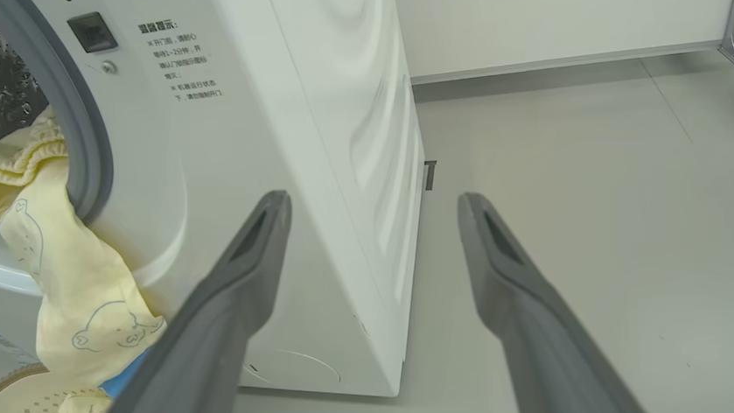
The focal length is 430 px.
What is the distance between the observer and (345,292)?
35.0cm

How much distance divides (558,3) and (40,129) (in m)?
0.777

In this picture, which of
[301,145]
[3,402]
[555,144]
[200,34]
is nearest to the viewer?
[200,34]

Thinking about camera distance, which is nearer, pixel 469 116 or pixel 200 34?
pixel 200 34

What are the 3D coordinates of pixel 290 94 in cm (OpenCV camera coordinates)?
(-4.8, -6.9, 25.9)

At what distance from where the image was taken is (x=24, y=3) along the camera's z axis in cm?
22.0

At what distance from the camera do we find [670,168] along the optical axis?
65.8 centimetres

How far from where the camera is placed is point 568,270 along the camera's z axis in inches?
22.61

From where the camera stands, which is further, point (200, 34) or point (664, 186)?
point (664, 186)

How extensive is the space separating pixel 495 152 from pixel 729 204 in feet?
1.097

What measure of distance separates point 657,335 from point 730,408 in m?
0.087

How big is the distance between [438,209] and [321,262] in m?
0.412

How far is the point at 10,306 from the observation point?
46.2cm

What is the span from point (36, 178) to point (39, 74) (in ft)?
0.448

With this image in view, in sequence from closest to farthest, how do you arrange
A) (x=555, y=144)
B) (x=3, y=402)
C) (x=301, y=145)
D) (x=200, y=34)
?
(x=200, y=34) < (x=301, y=145) < (x=3, y=402) < (x=555, y=144)

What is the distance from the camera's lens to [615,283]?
0.548m

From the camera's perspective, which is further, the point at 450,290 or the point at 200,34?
the point at 450,290

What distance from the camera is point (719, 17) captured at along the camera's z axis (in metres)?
0.726

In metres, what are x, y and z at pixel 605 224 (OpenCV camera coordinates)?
(0.331, 0.023, 0.613)

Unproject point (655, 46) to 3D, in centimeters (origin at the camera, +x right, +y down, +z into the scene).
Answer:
(52.7, -29.2, 76.9)

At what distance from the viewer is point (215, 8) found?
19.4 centimetres

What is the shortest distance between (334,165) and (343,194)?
0.029 m

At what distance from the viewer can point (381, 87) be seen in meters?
0.490
